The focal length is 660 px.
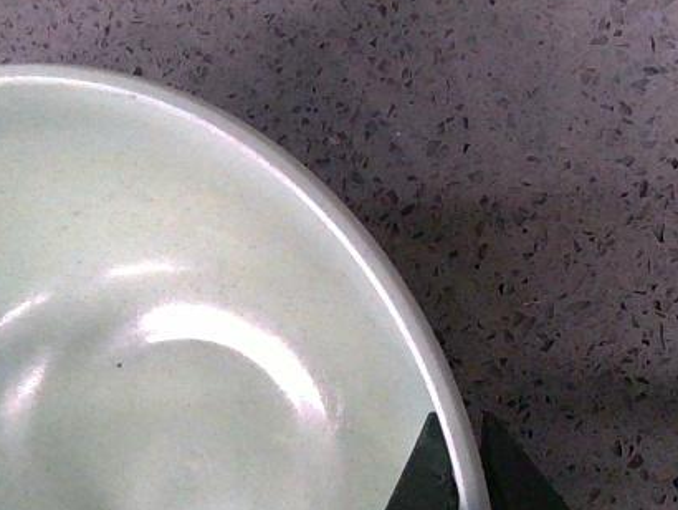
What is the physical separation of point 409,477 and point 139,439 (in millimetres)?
82

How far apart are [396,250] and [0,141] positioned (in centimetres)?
7.3

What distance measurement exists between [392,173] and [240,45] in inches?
1.84

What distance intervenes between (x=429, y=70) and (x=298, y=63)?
2.9 centimetres

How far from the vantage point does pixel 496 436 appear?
9.0 cm

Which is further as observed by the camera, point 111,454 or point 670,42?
point 111,454

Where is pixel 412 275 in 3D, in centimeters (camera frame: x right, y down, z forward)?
(1.5, 0.4, 13.3)

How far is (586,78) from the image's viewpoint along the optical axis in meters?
0.126

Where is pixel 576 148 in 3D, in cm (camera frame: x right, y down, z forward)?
(4.6, -2.1, 12.5)

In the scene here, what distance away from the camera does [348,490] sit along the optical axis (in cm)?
12.6

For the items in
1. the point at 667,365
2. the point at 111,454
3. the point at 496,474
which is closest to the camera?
the point at 496,474

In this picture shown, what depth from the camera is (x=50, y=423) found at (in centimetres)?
14.8

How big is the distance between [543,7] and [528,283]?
0.055 metres

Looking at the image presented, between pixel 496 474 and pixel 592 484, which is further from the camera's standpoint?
pixel 592 484

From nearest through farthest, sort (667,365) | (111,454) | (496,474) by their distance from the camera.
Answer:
(496,474)
(667,365)
(111,454)

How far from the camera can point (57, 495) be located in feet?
0.479

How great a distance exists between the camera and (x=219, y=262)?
133 millimetres

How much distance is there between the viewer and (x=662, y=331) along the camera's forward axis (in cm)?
11.7

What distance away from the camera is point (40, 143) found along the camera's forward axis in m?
0.115

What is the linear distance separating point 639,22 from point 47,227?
4.83 inches

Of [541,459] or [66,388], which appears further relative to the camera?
[66,388]

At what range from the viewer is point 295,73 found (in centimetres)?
14.6

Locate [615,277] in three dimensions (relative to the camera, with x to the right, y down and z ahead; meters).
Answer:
(0.052, 0.004, 0.120)
